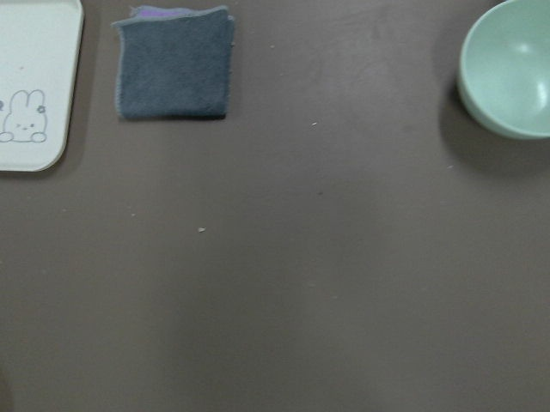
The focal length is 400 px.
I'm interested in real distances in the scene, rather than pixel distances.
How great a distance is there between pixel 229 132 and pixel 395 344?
27.4 centimetres

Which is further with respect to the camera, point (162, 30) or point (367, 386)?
point (162, 30)

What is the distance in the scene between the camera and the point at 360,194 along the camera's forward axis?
406mm

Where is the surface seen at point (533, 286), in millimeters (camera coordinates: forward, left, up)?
(376, -244, -78)

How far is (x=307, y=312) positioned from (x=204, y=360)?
11.4 centimetres

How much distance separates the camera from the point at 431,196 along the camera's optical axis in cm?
39.9

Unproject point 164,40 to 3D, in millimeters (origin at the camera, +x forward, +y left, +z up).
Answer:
(439, 123, 182)

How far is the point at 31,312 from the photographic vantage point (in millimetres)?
423

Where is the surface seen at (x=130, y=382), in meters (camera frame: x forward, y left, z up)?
(0.401, 0.148, -0.180)

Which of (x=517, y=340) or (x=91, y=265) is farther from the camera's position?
(x=91, y=265)

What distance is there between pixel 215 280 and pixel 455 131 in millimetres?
289

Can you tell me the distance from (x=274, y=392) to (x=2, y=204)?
14.25 inches

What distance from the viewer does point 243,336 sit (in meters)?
0.397

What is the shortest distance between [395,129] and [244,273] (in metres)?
0.216

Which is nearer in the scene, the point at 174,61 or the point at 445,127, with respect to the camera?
the point at 445,127

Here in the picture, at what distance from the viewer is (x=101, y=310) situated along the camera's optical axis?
41.6 cm

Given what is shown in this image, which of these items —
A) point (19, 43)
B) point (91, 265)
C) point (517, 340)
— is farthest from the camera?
point (19, 43)

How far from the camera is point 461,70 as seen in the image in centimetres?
35.1

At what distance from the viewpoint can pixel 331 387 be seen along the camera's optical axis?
14.99 inches

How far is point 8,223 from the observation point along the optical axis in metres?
0.441

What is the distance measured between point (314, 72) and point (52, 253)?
0.345 m

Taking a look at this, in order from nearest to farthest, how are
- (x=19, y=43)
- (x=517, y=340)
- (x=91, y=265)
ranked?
(x=517, y=340)
(x=91, y=265)
(x=19, y=43)

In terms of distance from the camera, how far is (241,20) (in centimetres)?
44.9
